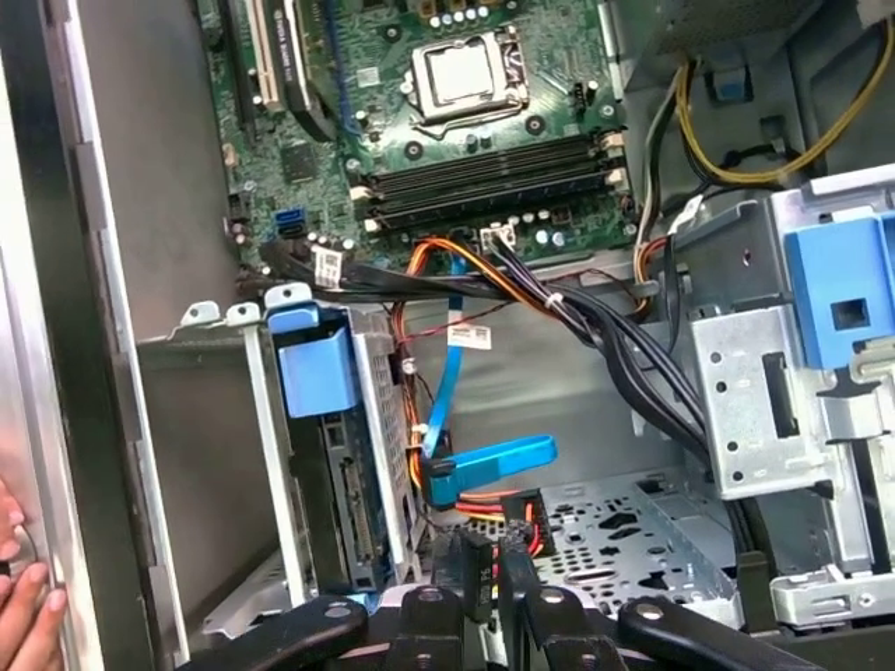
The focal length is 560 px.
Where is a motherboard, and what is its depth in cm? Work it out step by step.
Location: (386, 125)
Edge pixels: (221, 134), (621, 134)
Span in the image = 621 − 221 = 400 px
True span ≈ 24.4 cm
Distance from the camera = focal length × true span / span in the image = 560 × 24.4 / 400 = 34.2 cm
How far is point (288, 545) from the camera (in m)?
0.204
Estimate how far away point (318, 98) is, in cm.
29.2
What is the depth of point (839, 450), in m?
0.182
